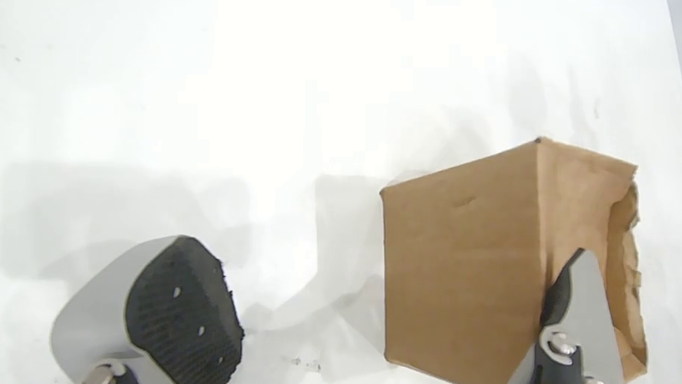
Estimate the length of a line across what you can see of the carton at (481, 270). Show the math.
Actual span: about 10.0 cm
Opposite edges: (384, 276), (638, 261)
Span in pixels = sqrt((638 - 384)^2 + (276 - 261)^2) = 254 px
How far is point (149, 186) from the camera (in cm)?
11.9
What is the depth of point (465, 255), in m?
0.124
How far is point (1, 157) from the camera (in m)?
0.098
